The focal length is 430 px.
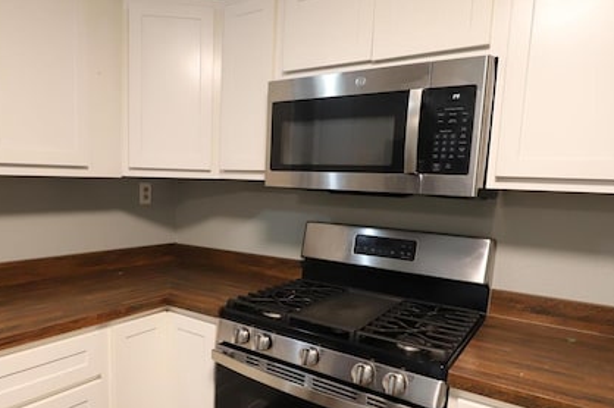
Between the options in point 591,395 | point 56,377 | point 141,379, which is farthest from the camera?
point 141,379

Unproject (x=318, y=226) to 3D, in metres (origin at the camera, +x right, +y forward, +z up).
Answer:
(0.04, 1.94, -0.11)

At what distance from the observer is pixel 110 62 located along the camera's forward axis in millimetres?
1803

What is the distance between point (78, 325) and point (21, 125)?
76cm

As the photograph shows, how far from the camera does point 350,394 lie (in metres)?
1.23

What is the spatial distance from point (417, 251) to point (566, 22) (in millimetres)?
831

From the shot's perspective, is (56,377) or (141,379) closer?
(56,377)

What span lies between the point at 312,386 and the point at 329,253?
0.70 m

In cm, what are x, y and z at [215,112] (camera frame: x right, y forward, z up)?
(-42, 193, 41)

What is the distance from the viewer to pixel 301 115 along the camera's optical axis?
166 centimetres

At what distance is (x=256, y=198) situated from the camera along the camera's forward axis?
2199 mm

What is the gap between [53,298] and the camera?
5.04ft

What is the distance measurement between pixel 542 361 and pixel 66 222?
6.37ft

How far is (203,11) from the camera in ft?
6.26

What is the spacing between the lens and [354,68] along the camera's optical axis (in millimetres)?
1633

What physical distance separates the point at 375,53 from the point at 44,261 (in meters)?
1.63

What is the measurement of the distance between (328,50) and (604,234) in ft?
3.65

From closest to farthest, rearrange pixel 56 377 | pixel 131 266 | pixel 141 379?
pixel 56 377 → pixel 141 379 → pixel 131 266

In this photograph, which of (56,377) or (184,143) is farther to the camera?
(184,143)

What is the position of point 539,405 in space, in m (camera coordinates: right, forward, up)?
(0.53, 1.05, -0.47)

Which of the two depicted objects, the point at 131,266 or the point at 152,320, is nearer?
the point at 152,320

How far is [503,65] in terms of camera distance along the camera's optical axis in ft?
4.66

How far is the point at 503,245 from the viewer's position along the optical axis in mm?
1679
